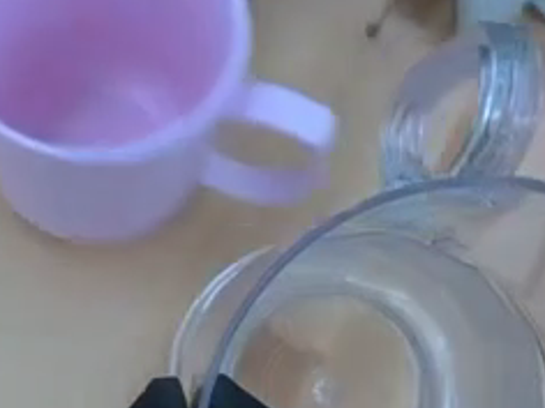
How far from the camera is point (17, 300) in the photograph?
0.267 m

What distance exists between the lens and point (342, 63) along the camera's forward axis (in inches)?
20.03

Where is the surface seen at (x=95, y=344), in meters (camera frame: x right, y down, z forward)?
(-0.065, 0.052, 0.269)

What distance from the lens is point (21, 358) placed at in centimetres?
26.0

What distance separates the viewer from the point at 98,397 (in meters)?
0.262

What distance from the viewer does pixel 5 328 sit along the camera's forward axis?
26.2 cm

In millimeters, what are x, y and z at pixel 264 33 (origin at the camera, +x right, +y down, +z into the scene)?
(-8, -109, 503)

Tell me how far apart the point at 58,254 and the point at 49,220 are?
0.022m

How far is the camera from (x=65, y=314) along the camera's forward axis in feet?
0.884

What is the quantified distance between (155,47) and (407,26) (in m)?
0.301

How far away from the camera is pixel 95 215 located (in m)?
0.245

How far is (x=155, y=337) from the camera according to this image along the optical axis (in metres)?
0.276

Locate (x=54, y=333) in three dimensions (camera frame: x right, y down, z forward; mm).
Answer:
(-81, 48, 266)

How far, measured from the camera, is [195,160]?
0.230 metres
